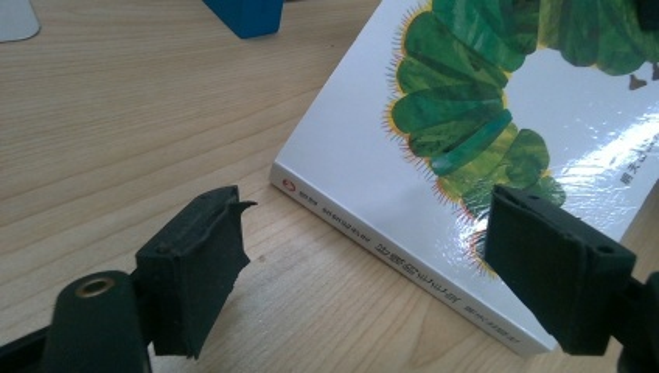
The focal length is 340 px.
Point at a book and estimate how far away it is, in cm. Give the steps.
Location: (459, 109)
Opposite edges: (359, 35), (633, 218)
Apparent span = sqrt((633 - 359)^2 + (218 - 35)^2) = 329 px
True span ≈ 13.6 cm
Distance = focal length * true span / apparent span = 340 * 13.6 / 329 = 14.1 cm
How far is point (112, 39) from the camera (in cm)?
17.1
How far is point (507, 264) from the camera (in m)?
0.084
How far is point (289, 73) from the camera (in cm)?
19.5
